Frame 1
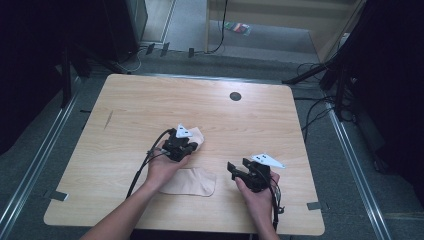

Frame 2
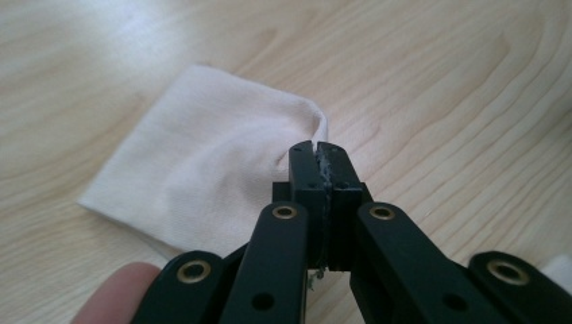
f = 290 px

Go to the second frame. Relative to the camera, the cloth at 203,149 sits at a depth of 13.4 cm.
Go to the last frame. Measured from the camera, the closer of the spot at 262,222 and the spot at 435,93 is the spot at 262,222.
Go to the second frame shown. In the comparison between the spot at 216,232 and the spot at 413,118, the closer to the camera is the spot at 216,232.
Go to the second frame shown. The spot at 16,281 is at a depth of 11.2 cm.
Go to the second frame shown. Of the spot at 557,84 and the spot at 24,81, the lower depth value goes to the spot at 24,81.
